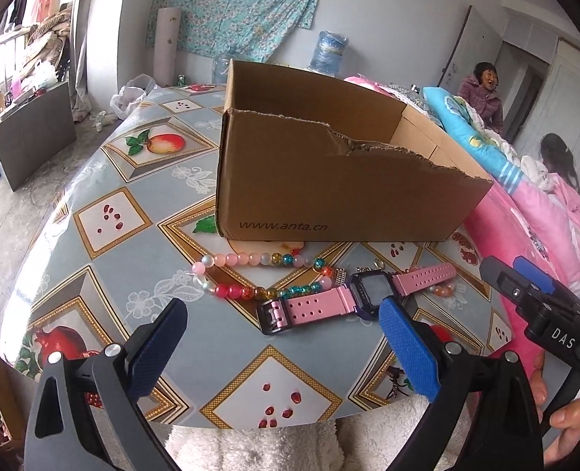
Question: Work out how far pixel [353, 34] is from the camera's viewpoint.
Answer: Approximately 1505 millimeters

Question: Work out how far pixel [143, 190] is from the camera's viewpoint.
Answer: Approximately 208 millimeters

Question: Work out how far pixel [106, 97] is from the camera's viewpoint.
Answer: Approximately 1096 millimeters

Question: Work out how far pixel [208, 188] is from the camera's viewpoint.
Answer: Approximately 236 millimeters

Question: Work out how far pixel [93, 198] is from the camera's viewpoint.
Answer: Approximately 183 millimeters

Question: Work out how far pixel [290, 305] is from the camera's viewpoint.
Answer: Approximately 167 millimeters

